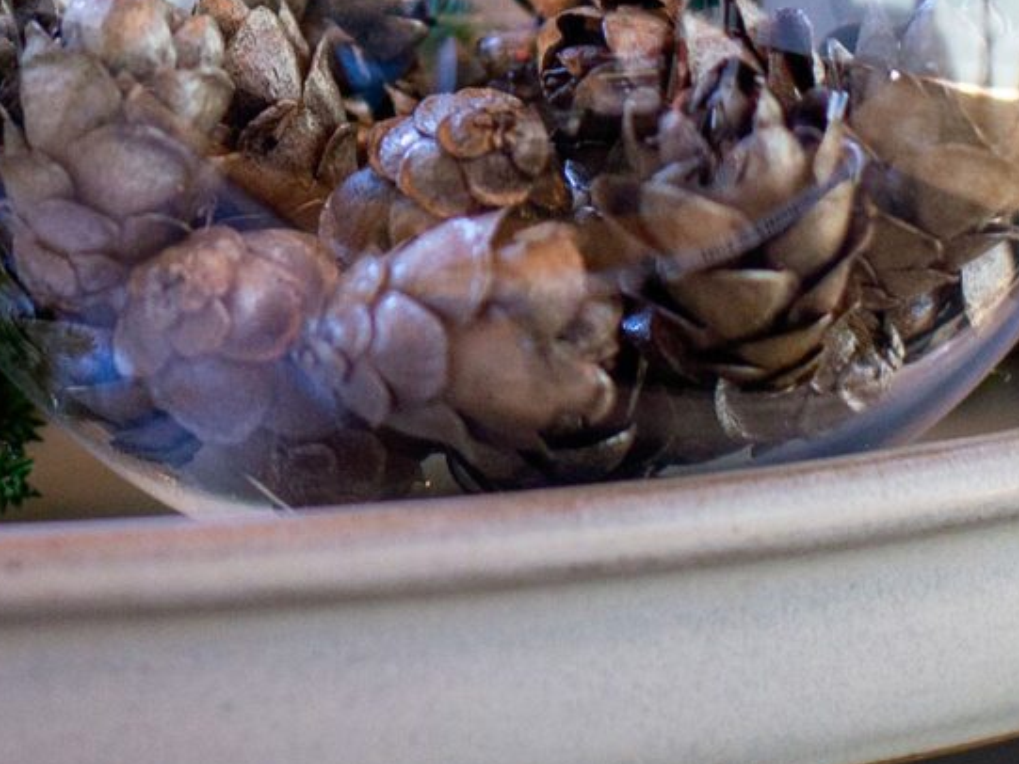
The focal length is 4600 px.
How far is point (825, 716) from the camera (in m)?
0.273
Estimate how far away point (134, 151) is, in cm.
28.3
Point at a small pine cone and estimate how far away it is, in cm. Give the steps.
Location: (735, 232)
Opposite edges: (709, 381), (752, 59)
Span in the image = √((752 − 709)² + (381 − 59)²) = 325 px
Physical span ≈ 2.0 cm
Depth = focal length × physical span / span in the image = 4600 × 2.0 / 325 = 28.3 cm
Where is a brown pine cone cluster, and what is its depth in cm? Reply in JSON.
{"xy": [458, 219], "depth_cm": 27.6}
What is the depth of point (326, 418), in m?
0.282
